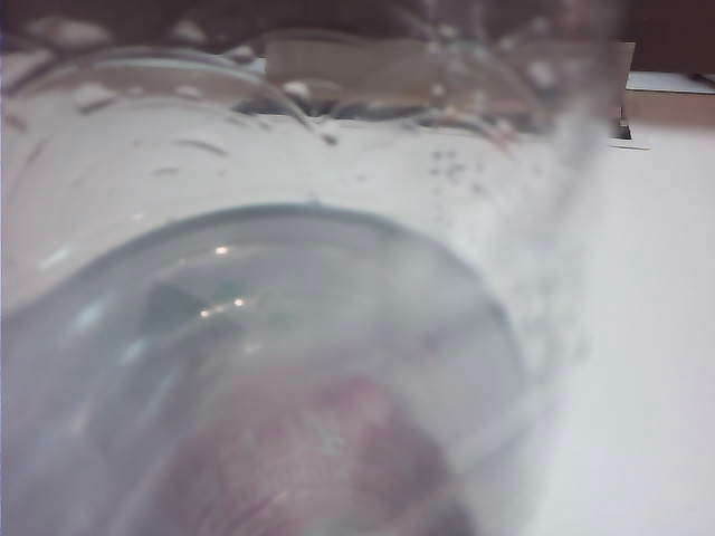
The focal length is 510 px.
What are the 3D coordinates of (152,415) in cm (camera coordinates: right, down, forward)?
(-8.3, 5.8, 19.9)

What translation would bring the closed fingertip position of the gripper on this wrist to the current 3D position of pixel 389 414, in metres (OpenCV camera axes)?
(0.019, 0.020, 0.099)

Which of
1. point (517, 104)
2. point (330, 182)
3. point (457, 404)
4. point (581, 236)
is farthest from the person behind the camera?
point (517, 104)

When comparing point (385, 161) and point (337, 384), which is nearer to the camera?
point (337, 384)

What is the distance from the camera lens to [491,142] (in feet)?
1.38

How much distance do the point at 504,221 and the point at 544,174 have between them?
0.08 meters

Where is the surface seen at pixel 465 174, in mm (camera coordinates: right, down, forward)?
(74, -67, 370)

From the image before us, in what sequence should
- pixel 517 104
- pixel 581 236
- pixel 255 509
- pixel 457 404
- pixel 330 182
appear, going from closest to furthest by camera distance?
1. pixel 255 509
2. pixel 457 404
3. pixel 581 236
4. pixel 330 182
5. pixel 517 104

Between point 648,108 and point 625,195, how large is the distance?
18.4 cm

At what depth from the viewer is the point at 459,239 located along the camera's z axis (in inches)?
11.68

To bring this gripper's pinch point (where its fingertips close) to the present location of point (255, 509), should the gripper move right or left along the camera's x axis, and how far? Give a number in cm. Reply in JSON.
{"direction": "left", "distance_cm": 2.6}

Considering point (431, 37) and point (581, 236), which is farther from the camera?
point (431, 37)

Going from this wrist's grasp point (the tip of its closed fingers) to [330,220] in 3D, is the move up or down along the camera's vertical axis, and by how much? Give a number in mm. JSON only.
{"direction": "up", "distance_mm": 67}

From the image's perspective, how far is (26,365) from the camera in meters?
0.22

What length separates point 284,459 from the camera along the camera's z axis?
18.0 centimetres

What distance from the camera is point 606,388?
0.20 m

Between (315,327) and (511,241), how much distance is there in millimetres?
129

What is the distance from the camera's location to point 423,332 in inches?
9.18

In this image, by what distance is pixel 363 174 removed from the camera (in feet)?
1.25

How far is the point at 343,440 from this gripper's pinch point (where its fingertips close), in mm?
94

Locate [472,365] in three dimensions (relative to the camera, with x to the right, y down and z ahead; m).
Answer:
(0.046, 0.042, 0.214)

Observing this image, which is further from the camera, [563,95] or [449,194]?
[563,95]

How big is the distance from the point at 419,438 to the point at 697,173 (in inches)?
11.70

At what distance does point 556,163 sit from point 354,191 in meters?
0.15

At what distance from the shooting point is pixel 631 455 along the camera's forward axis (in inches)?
7.03

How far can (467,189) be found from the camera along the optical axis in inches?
13.83

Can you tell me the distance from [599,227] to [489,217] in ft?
0.21
